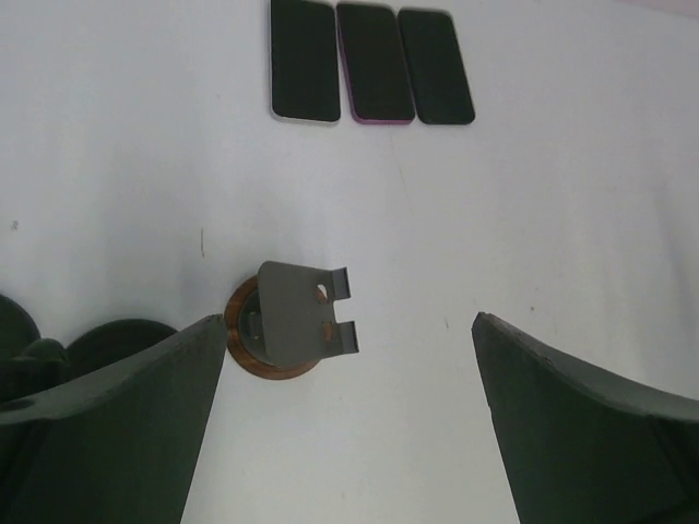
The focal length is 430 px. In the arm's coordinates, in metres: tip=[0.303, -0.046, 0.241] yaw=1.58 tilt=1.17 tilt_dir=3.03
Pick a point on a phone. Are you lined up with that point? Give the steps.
Phone: at (435, 64)
Where the gripper would land if it went straight down: (292, 347)
Gap right in the image ≈ 0.164 m
Gap up in the image ≈ 0.329 m
Image right, in the arm's axes = (cos(yaw), sin(yaw)) = (cos(1.58), sin(1.58)) = (-0.009, 1.000)
Image up, in the arm's axes = (-sin(yaw), cos(yaw)) = (-1.000, -0.009)
Move = gap right × image right + gap up × image up = 0.164 × (-0.009, 1.000) + 0.329 × (-1.000, -0.009) = (-0.330, 0.161) m
Goal = tip + move = (0.303, -0.046) + (-0.330, 0.161) = (-0.027, 0.115) m
Distance to move = √((-0.330)² + 0.161²) = 0.367 m
Lined up (within 0.02 m)? 0.367 ≥ 0.02, so no
